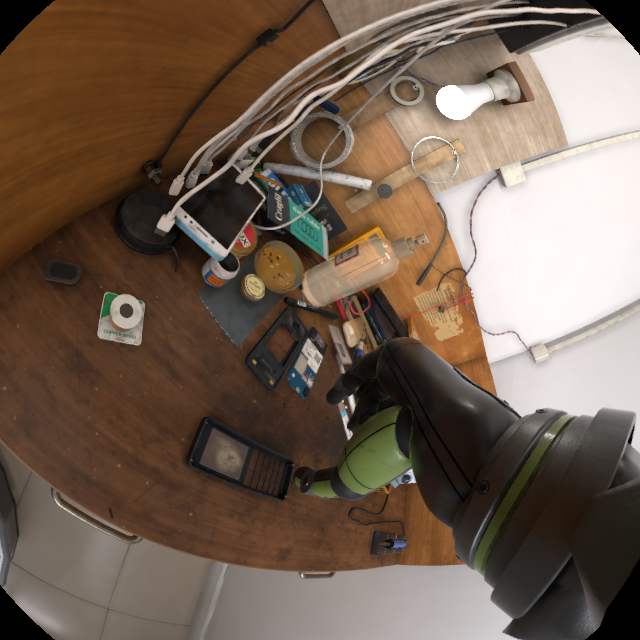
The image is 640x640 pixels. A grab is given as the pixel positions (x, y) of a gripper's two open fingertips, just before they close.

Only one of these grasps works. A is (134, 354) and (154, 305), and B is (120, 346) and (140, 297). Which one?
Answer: B

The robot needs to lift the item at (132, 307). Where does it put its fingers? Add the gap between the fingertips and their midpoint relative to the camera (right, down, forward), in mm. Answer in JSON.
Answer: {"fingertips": [[100, 300], [147, 333]], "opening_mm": 49, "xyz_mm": [-158, -2, 159]}

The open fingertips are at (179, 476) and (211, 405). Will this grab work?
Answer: No

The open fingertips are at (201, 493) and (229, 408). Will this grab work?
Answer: Yes

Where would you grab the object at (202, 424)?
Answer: [[235, 498], [255, 432]]

